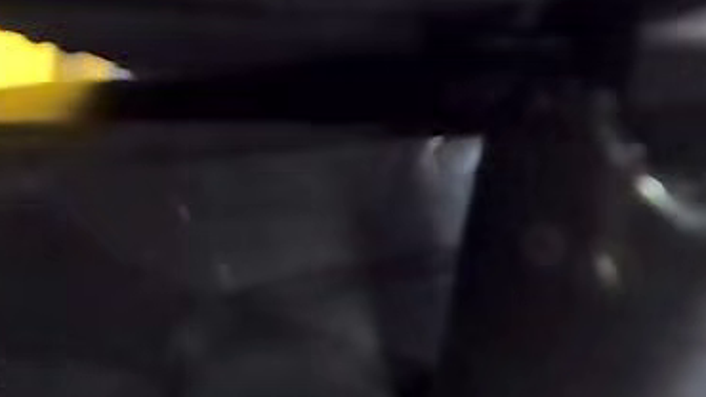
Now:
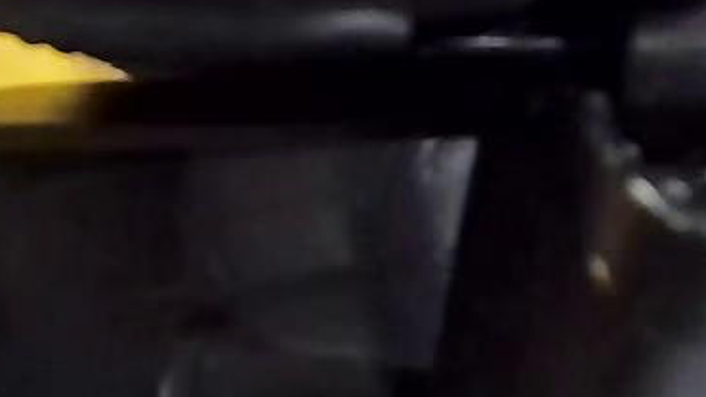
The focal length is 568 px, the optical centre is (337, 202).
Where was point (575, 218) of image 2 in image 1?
on the gripper
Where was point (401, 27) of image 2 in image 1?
on the gripper
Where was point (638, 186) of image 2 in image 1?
on the gripper
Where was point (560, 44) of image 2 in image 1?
on the gripper
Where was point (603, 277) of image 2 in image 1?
on the gripper
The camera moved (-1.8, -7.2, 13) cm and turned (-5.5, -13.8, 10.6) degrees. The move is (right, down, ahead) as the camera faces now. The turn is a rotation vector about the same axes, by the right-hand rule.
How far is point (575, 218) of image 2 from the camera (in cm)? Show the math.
In image 1: it moves with the camera, so can't triangulate
Depth by eye ≈ 4.8 cm
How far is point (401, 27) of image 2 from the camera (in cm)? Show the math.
In image 1: it moves with the camera, so can't triangulate
Depth by eye ≈ 5.7 cm
